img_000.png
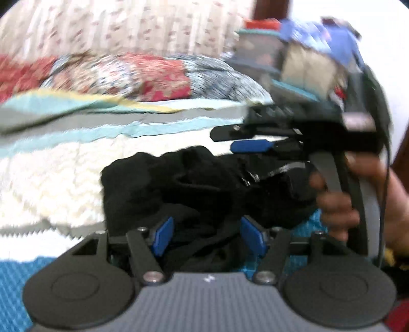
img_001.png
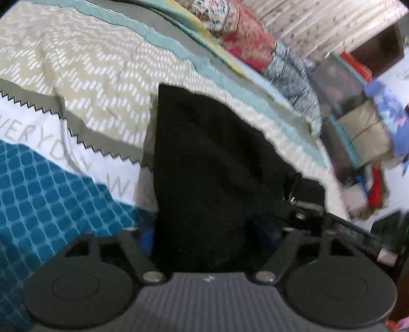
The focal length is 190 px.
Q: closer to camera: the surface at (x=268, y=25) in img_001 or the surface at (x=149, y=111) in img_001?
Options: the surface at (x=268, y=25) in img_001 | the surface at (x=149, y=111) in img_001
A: the surface at (x=149, y=111) in img_001
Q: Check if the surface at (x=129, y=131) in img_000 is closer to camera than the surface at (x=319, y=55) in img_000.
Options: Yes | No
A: Yes
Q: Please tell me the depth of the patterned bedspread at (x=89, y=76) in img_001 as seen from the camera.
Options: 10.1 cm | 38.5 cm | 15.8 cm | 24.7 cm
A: 15.8 cm
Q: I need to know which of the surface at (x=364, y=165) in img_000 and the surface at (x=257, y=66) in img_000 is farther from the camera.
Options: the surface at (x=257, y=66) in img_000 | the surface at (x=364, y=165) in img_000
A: the surface at (x=257, y=66) in img_000
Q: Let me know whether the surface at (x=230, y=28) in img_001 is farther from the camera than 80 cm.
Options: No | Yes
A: No
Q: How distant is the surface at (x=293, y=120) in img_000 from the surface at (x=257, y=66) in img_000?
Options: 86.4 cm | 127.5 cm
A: 127.5 cm
